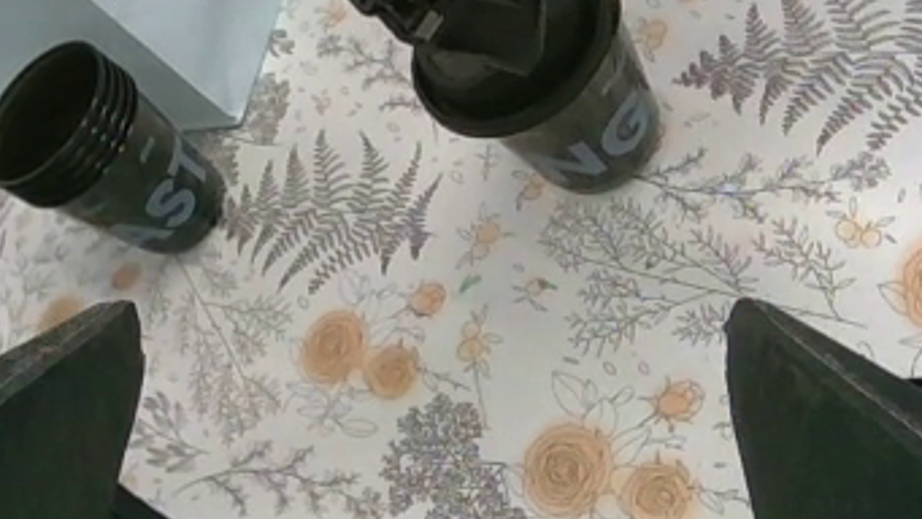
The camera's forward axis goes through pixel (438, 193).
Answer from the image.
Question: Can you work out the 3D position of the small black disposable cup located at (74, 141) relative to the camera? Please use x right, y up, z backward and give the numbers in metres.
Answer: [-0.184, 0.026, -0.534]

